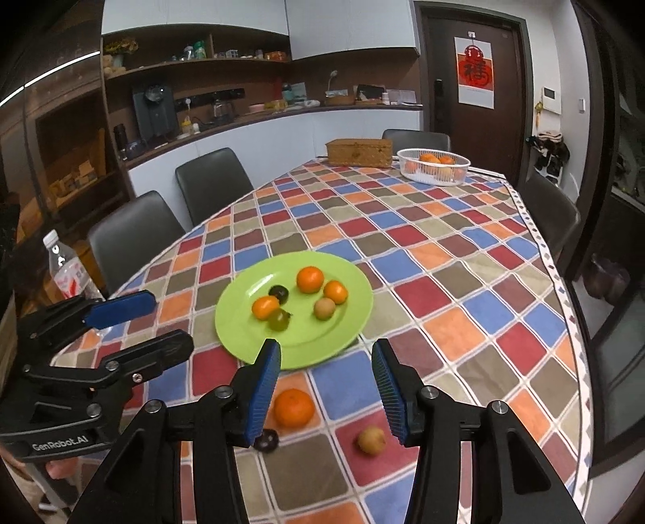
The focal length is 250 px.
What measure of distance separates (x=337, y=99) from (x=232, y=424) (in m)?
2.242

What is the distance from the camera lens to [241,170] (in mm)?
1169

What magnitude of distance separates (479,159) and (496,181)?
4.789ft

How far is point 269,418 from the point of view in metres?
0.226

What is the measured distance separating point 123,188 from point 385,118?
1.778m

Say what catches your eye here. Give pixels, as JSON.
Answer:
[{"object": "water bottle", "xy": [69, 274]}]

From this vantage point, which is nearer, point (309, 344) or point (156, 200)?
point (309, 344)

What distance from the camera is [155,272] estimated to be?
1.547 ft

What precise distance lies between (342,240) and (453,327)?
0.267m

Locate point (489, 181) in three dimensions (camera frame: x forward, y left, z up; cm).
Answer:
(74.2, -61.5, 36.4)

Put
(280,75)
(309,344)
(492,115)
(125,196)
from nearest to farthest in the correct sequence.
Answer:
(309,344), (125,196), (492,115), (280,75)

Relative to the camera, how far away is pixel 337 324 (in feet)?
1.001

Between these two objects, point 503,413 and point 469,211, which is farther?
point 469,211

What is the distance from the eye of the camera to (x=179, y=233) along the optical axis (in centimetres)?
85.9

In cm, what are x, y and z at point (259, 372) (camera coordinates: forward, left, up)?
(9.4, 2.7, -3.9)

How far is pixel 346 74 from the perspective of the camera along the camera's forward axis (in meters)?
1.637

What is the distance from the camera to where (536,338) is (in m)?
0.248

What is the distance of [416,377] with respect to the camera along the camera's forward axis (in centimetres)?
9.0
